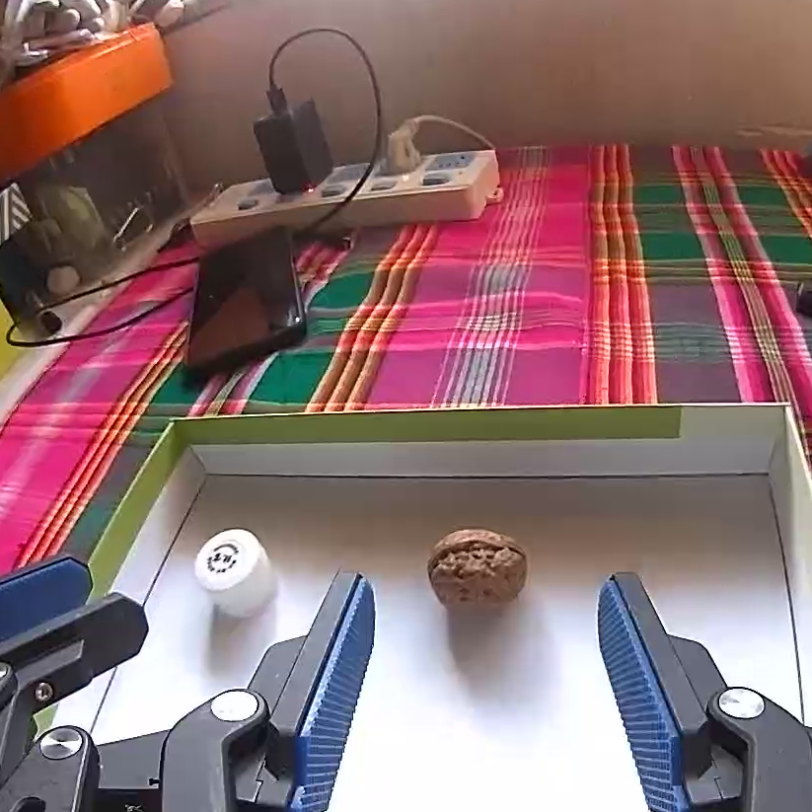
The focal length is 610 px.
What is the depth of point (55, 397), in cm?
34.1
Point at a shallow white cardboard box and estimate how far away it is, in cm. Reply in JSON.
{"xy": [486, 765], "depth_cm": 15.4}
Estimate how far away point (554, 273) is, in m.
0.33
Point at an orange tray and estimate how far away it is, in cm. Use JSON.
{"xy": [32, 118], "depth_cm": 35.4}
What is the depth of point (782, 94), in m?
0.41
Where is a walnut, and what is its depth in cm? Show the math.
Pixel: (476, 568)
Edges: (428, 568), (527, 566)
Apparent span = sqrt((527 - 428)**2 + (568 - 566)**2) = 99 px
Real span ~ 3.0 cm
Distance from the camera = focal length * real span / apparent span = 610 * 3.0 / 99 = 18.5 cm
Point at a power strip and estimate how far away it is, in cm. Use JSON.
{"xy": [454, 185], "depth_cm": 38.3}
